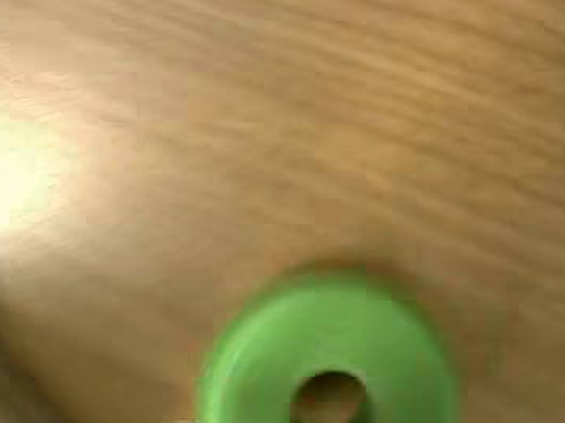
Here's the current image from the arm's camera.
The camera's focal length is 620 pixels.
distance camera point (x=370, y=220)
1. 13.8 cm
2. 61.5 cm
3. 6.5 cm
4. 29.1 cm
1
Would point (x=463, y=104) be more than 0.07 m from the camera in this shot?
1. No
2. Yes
2
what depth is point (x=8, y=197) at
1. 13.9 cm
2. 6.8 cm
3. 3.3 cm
1
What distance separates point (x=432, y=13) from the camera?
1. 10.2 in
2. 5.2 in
2
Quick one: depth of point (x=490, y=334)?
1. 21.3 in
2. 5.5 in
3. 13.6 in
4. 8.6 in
2
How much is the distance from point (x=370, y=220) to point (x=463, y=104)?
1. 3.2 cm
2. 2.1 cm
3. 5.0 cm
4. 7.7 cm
1
